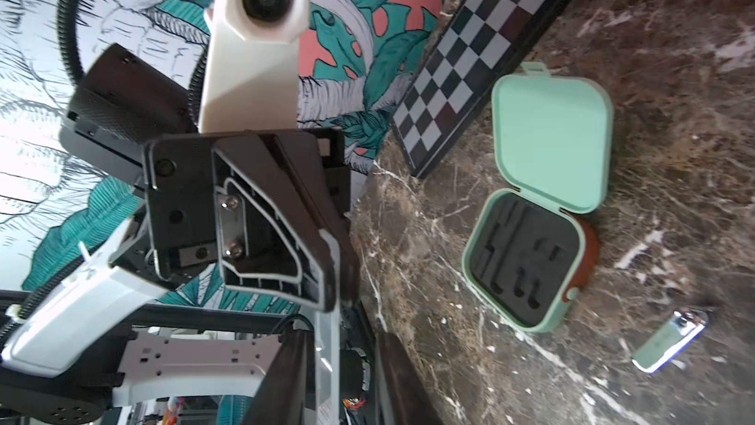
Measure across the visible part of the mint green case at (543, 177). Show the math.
True size ~ 21.2 cm
Endpoints: (516, 328), (561, 77)
Size in pixels = sqrt((561 - 516)**2 + (328 - 77)**2) = 255 px
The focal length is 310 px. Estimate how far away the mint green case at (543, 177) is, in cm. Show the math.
Depth = focal length * true size / size in pixels = 310 * 21.2 / 255 = 25.8 cm
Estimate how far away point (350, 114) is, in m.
0.659
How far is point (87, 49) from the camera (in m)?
0.493
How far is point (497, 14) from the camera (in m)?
0.388
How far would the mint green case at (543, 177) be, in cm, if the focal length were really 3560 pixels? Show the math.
Depth = focal length * true size / size in pixels = 3560 * 21.2 / 255 = 296.0 cm
